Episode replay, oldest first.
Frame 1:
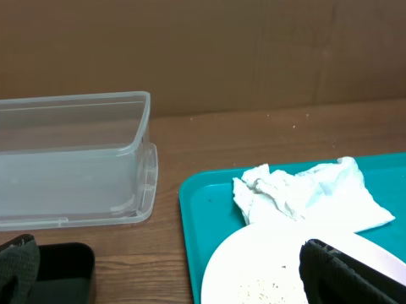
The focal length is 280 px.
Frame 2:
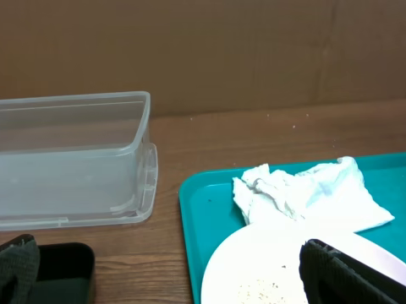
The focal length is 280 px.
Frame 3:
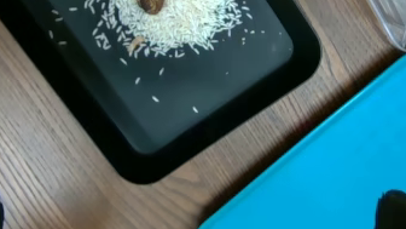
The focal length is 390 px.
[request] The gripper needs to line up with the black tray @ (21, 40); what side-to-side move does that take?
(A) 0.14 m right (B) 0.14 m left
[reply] B
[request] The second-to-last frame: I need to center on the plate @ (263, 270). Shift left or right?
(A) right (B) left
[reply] A
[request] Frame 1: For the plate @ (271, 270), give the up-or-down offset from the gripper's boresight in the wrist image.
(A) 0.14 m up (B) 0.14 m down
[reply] B
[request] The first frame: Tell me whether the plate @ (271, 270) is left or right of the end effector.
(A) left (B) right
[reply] B
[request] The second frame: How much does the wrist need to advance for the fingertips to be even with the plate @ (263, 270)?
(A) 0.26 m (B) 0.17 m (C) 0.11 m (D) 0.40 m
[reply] C
